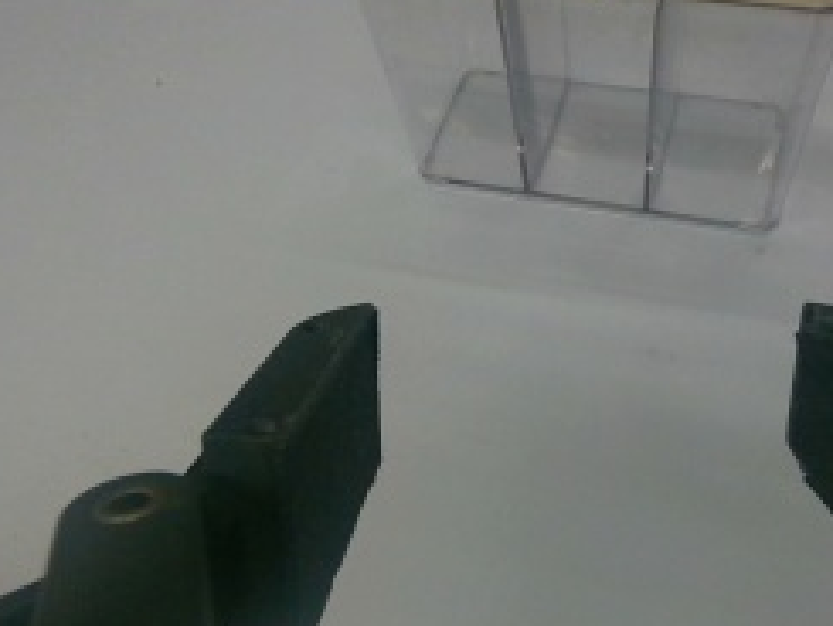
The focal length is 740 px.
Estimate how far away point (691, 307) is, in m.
0.23
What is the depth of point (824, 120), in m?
0.27
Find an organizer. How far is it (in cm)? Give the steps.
Pixel: (606, 39)
Edge pixels: (385, 68), (824, 68)
Span in the image = 824 − 385 = 439 px
True span ≈ 12.2 cm
Depth = focal length × true span / span in the image = 740 × 12.2 / 439 = 20.6 cm
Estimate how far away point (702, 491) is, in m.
0.20
